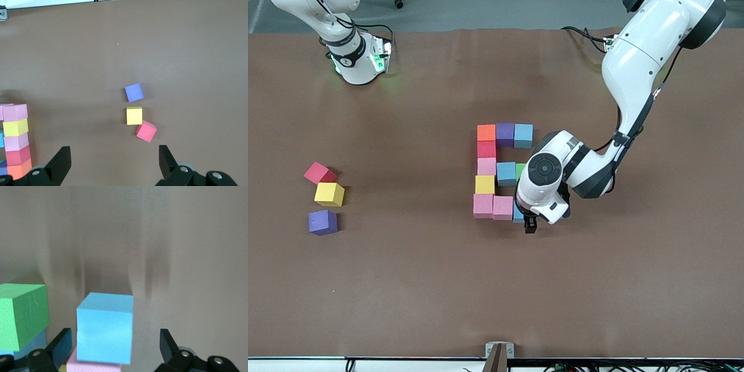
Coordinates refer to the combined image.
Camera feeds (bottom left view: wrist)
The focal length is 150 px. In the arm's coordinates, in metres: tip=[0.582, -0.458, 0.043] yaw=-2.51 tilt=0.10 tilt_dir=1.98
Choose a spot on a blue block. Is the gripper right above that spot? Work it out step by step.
Blue block: at (105, 327)
Going straight down, the gripper lands at: (115, 337)
Error right in the image ~ -0.009 m
Error up in the image ~ 0.019 m
Image right, in the arm's axes = (cos(yaw), sin(yaw)) = (cos(-2.51), sin(-2.51)) = (-0.807, -0.590)
Image up, in the arm's axes = (-sin(yaw), cos(yaw)) = (0.590, -0.807)
Move = error right * image right + error up * image up = -0.009 * (-0.807, -0.590) + 0.019 * (0.590, -0.807) = (0.018, -0.010) m
Target = tip + move = (0.582, -0.458) + (0.018, -0.010) = (0.600, -0.468) m
Distance to move = sqrt(0.018**2 + (-0.010)**2) = 0.021 m
Lined up (within 0.02 m)? 0.021 >= 0.02, so no
